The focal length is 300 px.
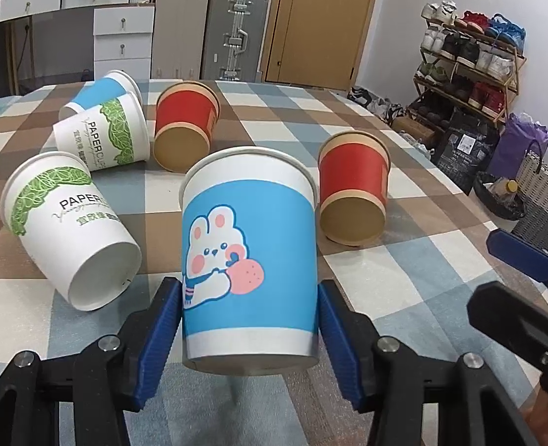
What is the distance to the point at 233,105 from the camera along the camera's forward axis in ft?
1.518

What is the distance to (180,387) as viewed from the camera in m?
0.138

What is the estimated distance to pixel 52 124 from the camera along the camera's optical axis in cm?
32.2

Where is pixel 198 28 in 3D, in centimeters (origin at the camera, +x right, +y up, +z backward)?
(-43.3, 115.9, -150.2)

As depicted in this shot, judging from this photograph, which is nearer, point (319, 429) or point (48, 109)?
point (319, 429)

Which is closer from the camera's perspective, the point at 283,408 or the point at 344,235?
the point at 283,408

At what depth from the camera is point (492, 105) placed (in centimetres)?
132.9

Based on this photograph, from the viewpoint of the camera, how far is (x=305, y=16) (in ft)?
7.313

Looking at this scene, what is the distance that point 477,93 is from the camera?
139.9cm

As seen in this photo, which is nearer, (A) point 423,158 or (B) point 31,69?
(A) point 423,158

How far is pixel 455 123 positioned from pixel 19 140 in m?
1.928

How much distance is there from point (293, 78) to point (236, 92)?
2366 millimetres

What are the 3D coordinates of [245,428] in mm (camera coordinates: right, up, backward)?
(-12, -105, -129)

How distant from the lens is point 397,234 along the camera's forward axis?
0.279 metres

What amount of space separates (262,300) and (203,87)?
10.97 inches

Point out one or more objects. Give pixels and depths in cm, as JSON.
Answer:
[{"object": "shoe rack", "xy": [468, 59], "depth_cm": 140.8}, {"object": "checkered tablecloth", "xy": [404, 281], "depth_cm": 23.2}]

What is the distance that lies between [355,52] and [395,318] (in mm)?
3134

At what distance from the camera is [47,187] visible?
0.139m
